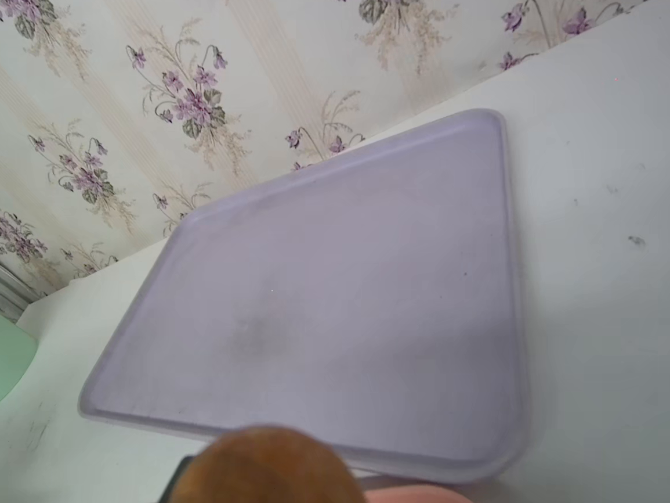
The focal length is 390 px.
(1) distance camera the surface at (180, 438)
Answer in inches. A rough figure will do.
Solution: ~11 inches.
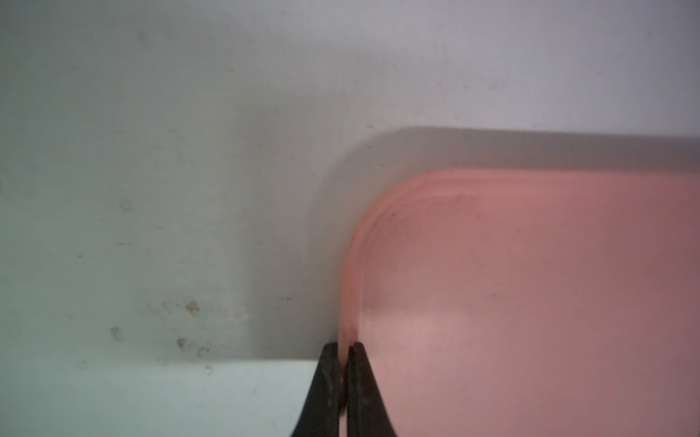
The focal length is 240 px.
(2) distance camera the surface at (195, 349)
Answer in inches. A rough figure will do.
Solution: ~4 inches.
